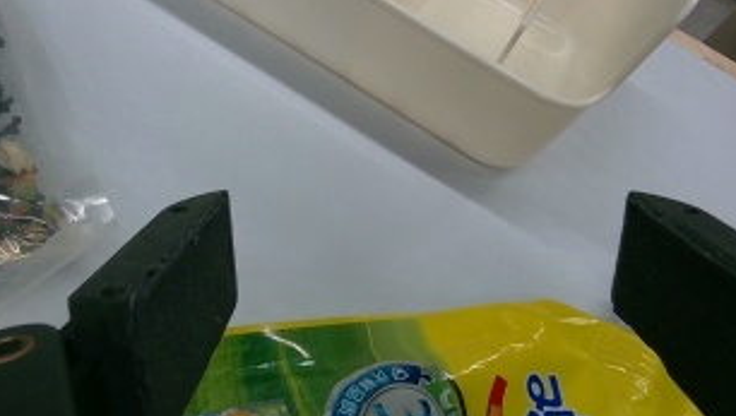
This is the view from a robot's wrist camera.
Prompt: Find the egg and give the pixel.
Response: Can't see any egg.

Prompt: Estimate the true distance between the surface at 239,335 and the surface at 376,171. Answer in centimetres. Digits only.
Response: 8.8

Prompt: Estimate depth: the yellow-green pouch @ 450,405. Answer in centimetres. Digits only.
Response: 13.6

